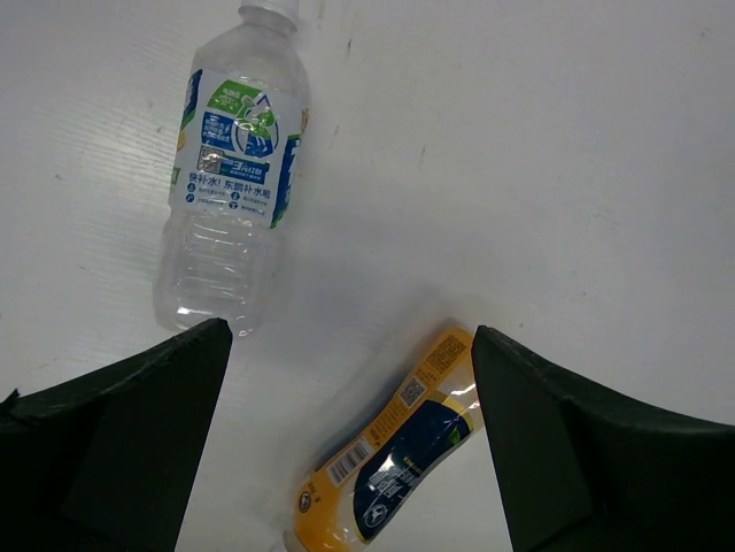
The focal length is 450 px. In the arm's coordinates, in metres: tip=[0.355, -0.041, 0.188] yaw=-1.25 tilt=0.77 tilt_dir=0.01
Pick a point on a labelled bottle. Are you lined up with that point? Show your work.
Labelled bottle: pixel (246, 112)
Spot straight below the gripper: (289, 266)
Gap right in the picture ≈ -0.028 m
Gap up in the picture ≈ 0.088 m
Picture right, in the arm's axes = (cos(yaw), sin(yaw)) = (cos(-1.25), sin(-1.25)) = (0.315, -0.949)
Picture up, in the arm's axes = (-sin(yaw), cos(yaw)) = (0.949, 0.315)
Move = gap right × picture right + gap up × picture up = -0.028 × (0.315, -0.949) + 0.088 × (0.949, 0.315) = (0.075, 0.054) m
Goal = tip + move = (0.355, -0.041) + (0.075, 0.054) = (0.430, 0.013) m
Length of the move = √(0.075² + 0.054²) = 0.092 m
Lined up (within 0.02 m)? 0.092 ≥ 0.02, so no
